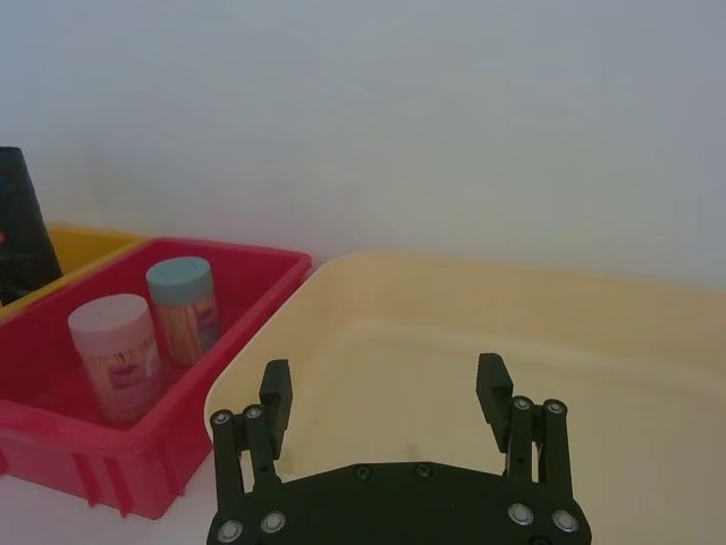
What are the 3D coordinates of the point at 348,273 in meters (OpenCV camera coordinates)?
(-0.015, 0.001, 0.400)

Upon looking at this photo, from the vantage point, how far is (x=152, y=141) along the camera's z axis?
439 millimetres

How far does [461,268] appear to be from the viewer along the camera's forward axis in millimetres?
373

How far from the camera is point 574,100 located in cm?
31.8

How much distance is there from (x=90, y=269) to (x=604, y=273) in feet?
1.436

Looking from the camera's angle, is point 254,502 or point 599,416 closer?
point 254,502

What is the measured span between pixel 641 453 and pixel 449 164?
0.797 ft

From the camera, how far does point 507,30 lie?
0.311 metres

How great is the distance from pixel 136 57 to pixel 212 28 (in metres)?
0.086

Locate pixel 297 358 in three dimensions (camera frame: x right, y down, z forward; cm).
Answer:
(-5.0, 6.4, 33.1)

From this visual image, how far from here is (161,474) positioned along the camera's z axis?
0.243m

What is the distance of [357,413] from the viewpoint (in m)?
0.323

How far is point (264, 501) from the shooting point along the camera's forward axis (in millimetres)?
103

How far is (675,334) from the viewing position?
331 mm

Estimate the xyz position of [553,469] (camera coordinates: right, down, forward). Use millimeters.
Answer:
(52, 54, 122)

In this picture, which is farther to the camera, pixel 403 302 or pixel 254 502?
pixel 403 302

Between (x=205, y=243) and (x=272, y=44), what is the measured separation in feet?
0.648

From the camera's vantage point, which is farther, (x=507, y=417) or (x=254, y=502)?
(x=507, y=417)

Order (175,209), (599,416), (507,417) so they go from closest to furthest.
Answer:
(507,417) → (599,416) → (175,209)

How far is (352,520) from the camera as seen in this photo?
0.320 ft

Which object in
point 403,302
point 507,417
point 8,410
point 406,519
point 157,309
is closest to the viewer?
point 406,519

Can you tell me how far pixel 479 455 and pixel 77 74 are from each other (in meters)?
0.489

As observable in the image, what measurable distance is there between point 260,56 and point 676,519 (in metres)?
0.430
